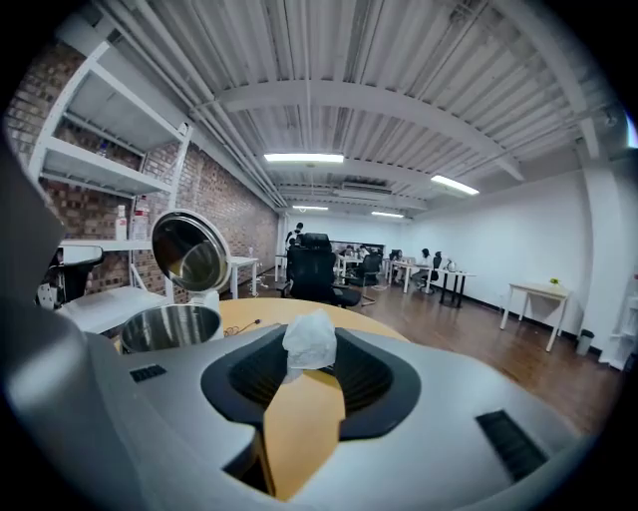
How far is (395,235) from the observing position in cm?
484.7

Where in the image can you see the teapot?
[168,326]

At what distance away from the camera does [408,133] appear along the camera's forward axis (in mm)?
1725

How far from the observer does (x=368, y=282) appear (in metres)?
2.606

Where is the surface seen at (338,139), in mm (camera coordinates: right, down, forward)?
(372, -1942, 2173)

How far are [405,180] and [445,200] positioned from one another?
1.808 metres

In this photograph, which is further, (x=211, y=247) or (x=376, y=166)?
(x=376, y=166)

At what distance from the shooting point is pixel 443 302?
2.691 metres

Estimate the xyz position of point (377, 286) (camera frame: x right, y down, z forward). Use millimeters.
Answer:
(1638, 875, 3852)

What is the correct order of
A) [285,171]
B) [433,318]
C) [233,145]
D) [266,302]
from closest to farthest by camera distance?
[266,302]
[233,145]
[433,318]
[285,171]

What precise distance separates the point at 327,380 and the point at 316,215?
16.042ft

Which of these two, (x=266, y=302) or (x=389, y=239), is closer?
(x=266, y=302)

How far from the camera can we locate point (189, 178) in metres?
1.485

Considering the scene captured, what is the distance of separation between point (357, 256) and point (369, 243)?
94.2cm

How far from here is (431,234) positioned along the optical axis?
400.2cm

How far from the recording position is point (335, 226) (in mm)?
4879

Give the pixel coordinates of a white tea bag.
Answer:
(309, 339)

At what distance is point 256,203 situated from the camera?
375.5 centimetres

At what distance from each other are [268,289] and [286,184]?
3031 millimetres
